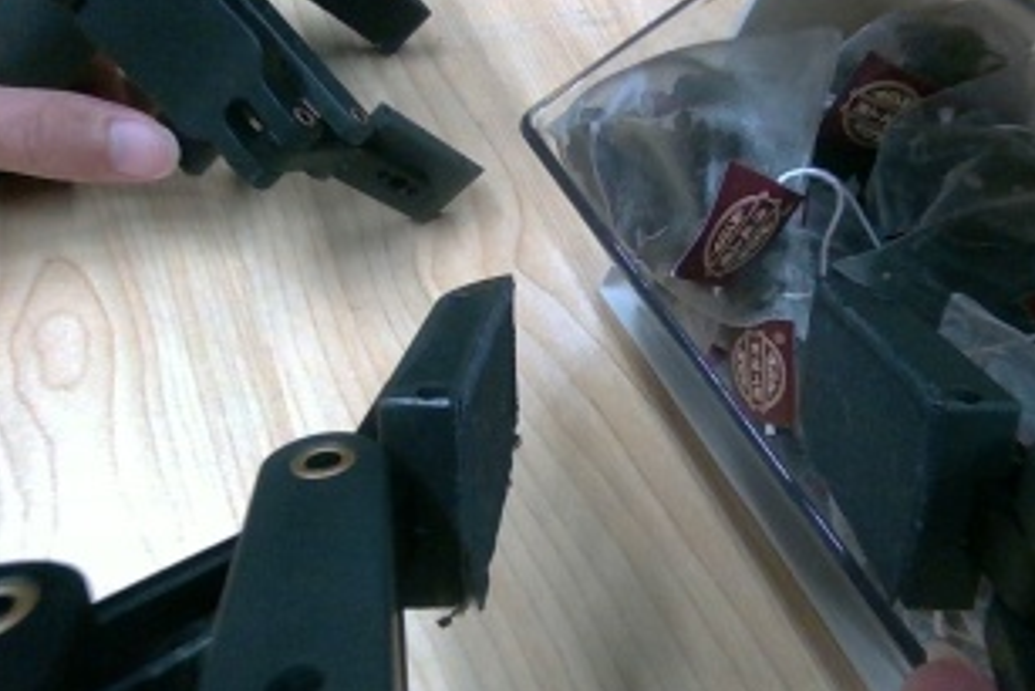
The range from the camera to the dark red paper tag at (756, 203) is thirteen centimetres.
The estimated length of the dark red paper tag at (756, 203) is two centimetres.
